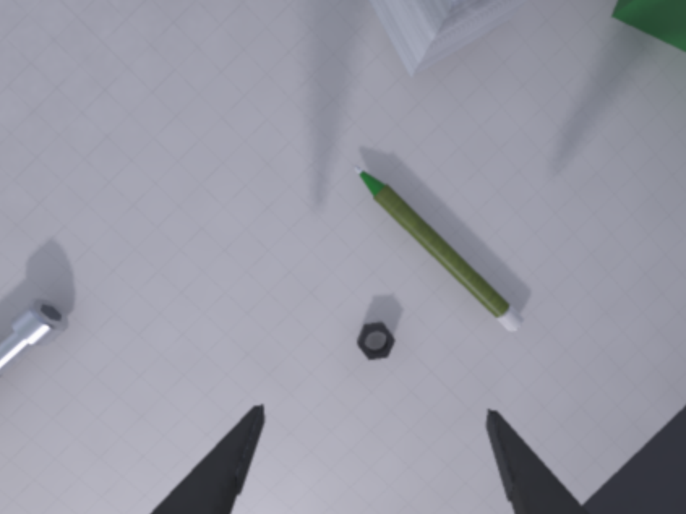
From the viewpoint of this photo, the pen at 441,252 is 9 inches away.
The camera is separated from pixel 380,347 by 9 inches.
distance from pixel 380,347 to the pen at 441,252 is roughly 2 inches
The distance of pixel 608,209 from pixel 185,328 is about 9 inches.
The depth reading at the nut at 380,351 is 9 inches.
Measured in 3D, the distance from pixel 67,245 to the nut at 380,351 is 6 inches.
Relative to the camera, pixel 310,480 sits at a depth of 9 inches.
